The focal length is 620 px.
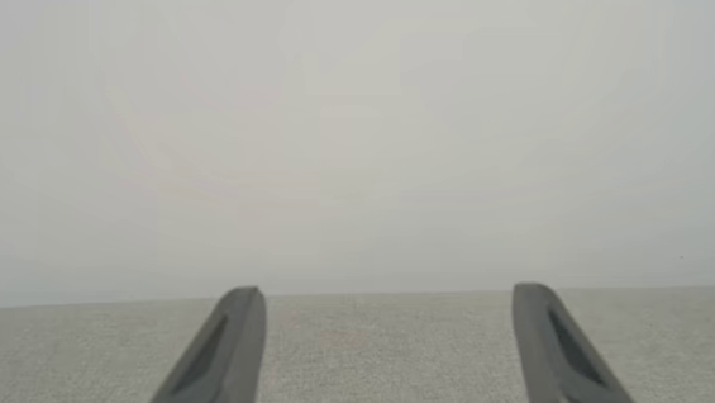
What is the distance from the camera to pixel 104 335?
0.405 metres

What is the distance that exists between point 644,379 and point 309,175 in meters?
0.355

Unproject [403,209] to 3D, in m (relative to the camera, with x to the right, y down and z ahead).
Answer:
(0.047, 0.007, 0.619)

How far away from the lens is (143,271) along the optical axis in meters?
0.612

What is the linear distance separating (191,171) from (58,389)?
0.259 metres

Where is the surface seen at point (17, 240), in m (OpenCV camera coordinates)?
(-0.309, 0.035, 0.584)

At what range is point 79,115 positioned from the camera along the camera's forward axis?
546 mm

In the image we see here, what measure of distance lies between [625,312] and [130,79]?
431mm

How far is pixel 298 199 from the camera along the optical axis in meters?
0.602

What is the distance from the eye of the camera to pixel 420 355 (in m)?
0.358

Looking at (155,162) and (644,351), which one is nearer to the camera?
(644,351)

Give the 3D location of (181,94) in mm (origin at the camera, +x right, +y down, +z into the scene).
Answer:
(-151, -94, 550)

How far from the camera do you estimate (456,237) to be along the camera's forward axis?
2.073 ft

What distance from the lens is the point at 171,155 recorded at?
0.570m

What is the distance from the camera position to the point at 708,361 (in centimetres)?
33.6

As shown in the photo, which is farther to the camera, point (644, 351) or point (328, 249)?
point (328, 249)

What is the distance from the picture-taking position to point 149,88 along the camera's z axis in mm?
545

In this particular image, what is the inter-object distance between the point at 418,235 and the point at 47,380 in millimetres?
363

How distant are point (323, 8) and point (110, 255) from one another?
0.304m

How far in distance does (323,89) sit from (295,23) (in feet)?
0.203
